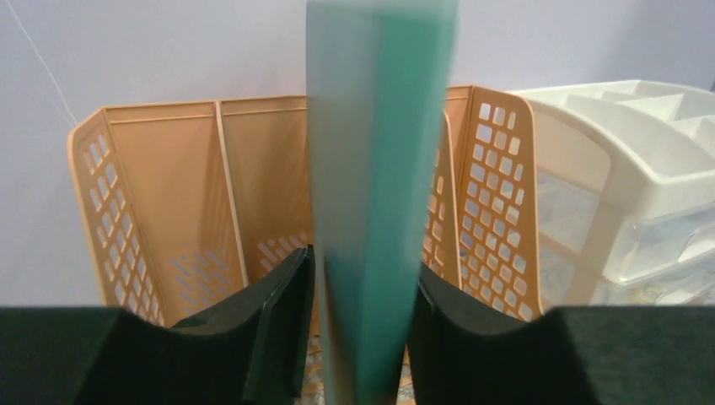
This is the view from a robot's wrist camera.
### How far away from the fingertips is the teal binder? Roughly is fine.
~10 centimeters

